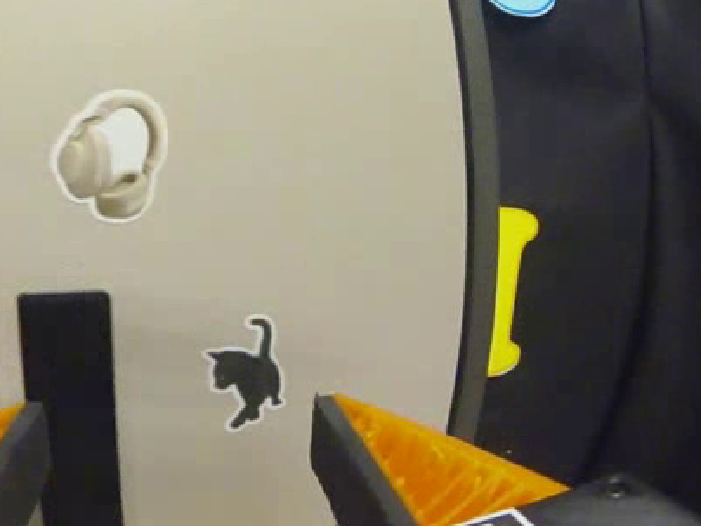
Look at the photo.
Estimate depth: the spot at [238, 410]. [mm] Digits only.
289
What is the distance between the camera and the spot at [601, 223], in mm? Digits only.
881
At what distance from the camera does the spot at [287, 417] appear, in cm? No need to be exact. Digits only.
30
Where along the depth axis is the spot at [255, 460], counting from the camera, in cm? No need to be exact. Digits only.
30
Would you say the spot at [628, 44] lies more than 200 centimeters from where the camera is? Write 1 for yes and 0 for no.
0
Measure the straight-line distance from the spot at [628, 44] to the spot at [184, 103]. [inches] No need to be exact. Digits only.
37
